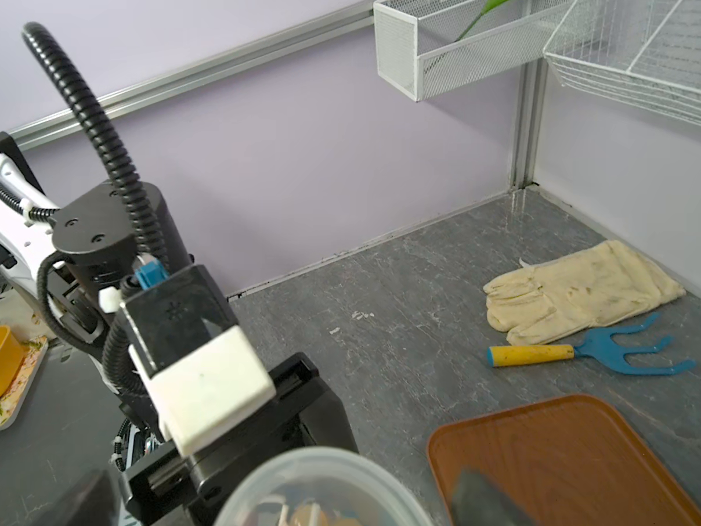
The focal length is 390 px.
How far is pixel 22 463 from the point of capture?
54.3 cm

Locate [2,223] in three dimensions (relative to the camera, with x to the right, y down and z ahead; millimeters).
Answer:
(-284, -31, 273)

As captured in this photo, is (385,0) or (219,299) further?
(385,0)

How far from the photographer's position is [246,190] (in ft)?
2.346

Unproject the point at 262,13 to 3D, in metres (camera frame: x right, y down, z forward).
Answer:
(-0.139, -0.356, 0.593)

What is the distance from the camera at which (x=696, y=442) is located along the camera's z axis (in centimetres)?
48.8

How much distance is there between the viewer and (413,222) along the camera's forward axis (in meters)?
0.881

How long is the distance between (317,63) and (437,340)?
45.7cm

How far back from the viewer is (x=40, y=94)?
0.526m

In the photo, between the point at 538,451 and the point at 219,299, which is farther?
the point at 538,451

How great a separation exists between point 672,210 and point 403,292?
0.384 m

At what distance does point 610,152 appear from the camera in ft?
2.359

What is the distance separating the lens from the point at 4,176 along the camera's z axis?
1.036 ft

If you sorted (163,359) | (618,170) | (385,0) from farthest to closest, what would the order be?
1. (618,170)
2. (385,0)
3. (163,359)

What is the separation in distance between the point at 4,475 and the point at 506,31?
97.5cm

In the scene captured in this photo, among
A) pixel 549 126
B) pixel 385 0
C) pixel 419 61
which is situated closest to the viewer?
pixel 419 61

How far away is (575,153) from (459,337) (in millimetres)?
400

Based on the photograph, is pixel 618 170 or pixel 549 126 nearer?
pixel 618 170

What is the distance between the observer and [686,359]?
1.830 feet

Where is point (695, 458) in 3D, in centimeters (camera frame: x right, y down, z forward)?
(35.1, 19.2, 47.7)

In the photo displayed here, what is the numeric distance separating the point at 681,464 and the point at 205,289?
1.810 feet

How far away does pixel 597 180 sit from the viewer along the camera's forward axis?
0.760 metres

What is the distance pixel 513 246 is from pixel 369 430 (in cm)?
41.4
